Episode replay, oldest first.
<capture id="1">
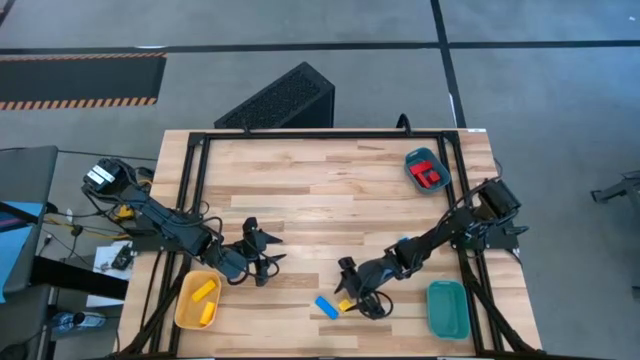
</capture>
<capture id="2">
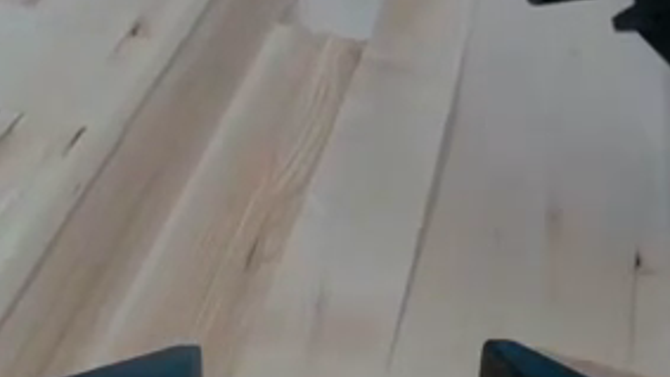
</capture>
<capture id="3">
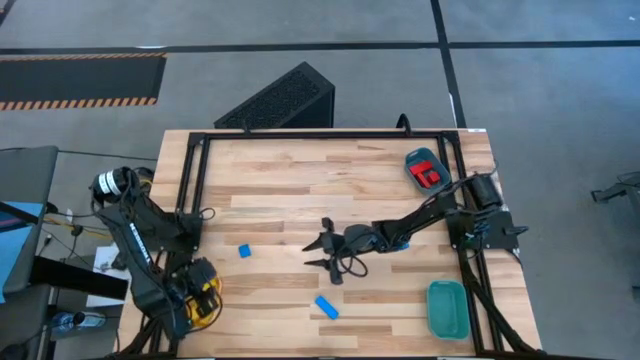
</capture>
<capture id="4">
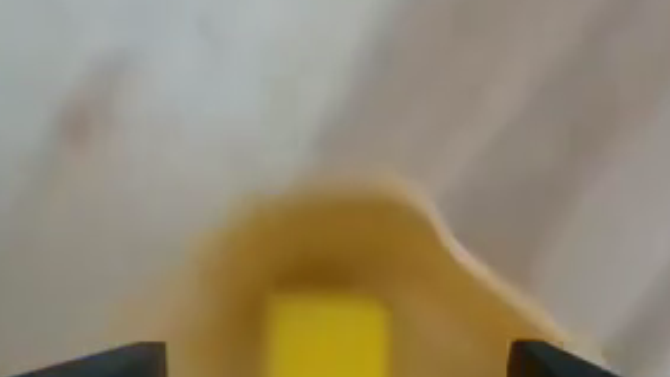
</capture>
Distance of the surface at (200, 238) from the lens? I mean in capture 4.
Somewhere near 183 mm.
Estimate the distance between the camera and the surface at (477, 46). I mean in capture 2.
Roughly 369 mm.
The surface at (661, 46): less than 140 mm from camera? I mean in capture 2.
No.
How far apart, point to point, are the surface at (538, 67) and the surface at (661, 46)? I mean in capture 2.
Around 97 mm, point to point.
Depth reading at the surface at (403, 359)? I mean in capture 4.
Looks like 181 mm.
